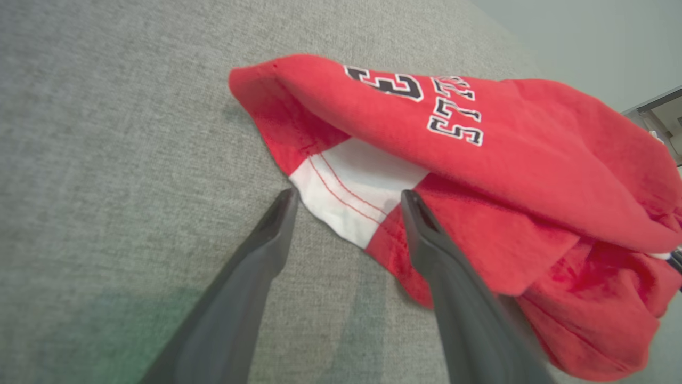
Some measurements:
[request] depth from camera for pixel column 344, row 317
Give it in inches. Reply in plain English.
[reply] The camera is 3.7 inches from pixel column 344, row 317.
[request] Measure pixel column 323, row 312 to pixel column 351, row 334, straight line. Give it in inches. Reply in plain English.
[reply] They're about 0.6 inches apart.
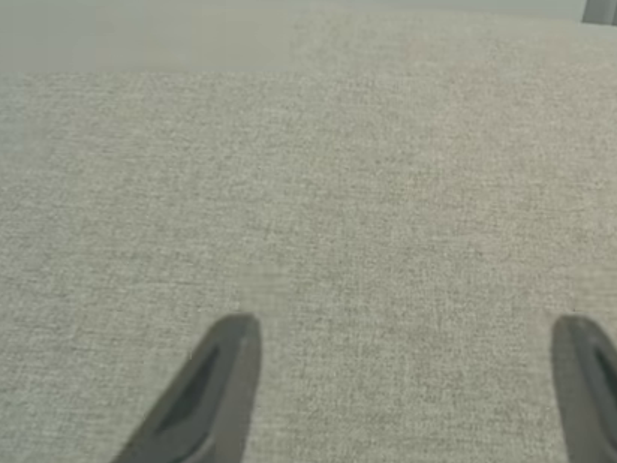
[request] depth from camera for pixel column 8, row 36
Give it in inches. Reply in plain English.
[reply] The camera is 14.5 inches from pixel column 8, row 36.
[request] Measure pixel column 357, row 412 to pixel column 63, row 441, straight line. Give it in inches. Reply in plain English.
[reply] They're about 2.9 inches apart.
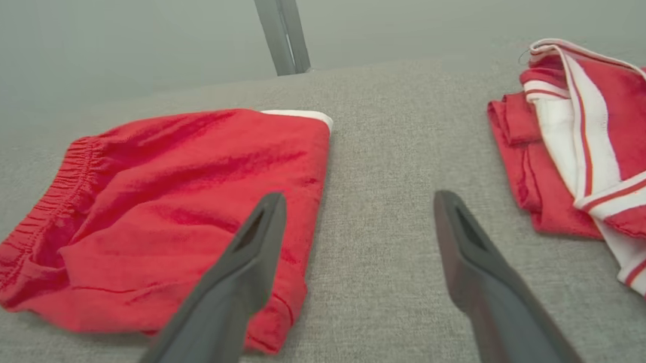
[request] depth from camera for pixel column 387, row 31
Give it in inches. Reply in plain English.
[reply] The camera is 22.8 inches from pixel column 387, row 31.
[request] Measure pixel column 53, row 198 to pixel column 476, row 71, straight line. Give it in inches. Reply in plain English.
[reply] They're about 13.9 inches apart.
